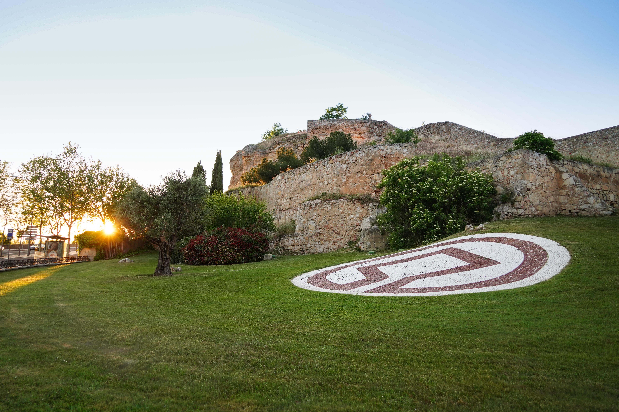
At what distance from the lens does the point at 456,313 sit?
502 cm

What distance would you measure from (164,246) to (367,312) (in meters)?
9.04

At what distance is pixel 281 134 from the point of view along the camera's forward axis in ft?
148

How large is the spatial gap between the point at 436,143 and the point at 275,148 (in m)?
16.5

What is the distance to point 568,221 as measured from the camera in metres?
10.3

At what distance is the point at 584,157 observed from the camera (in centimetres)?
1866

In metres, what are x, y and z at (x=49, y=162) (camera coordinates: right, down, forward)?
(-17.60, -2.98, 23.41)

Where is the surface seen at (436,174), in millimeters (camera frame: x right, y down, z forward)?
(5137, -1263, 14047)

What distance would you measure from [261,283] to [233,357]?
206 inches

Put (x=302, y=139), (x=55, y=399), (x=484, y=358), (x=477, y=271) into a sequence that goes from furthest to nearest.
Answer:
(x=302, y=139) → (x=477, y=271) → (x=484, y=358) → (x=55, y=399)

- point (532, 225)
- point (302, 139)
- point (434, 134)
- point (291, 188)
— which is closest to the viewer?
point (532, 225)

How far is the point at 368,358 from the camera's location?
349 centimetres

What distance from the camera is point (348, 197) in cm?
1817

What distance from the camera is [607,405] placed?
8.18 ft

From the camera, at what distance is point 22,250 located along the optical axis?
4138cm

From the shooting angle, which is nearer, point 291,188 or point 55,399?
point 55,399

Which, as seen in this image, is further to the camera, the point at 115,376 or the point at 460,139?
the point at 460,139

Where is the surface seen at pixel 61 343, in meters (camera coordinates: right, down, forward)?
(-2.92, 1.62, 4.09)

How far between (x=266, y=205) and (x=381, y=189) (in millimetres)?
9959

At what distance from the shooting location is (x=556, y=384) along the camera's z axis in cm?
281

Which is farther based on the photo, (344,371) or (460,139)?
(460,139)

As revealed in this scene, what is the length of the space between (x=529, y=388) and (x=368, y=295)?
13.3 ft

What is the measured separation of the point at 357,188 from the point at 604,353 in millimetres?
15318
